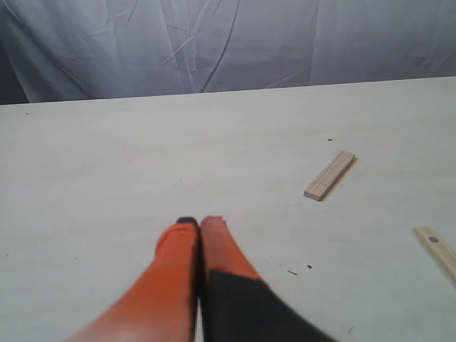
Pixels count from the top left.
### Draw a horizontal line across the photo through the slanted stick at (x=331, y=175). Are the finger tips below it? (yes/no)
yes

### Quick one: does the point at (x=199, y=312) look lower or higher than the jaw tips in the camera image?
lower

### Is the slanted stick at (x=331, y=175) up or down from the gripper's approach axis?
down

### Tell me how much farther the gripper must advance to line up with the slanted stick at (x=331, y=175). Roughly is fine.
33cm

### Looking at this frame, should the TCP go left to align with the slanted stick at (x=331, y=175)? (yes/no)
no

